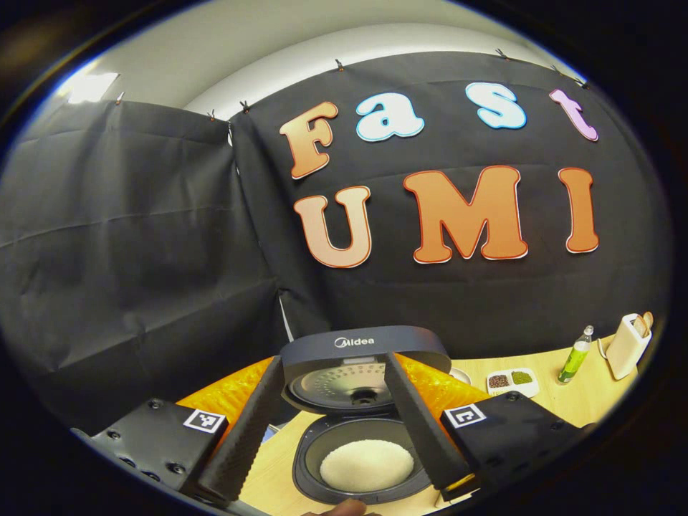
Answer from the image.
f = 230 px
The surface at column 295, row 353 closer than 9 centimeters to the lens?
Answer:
Nope
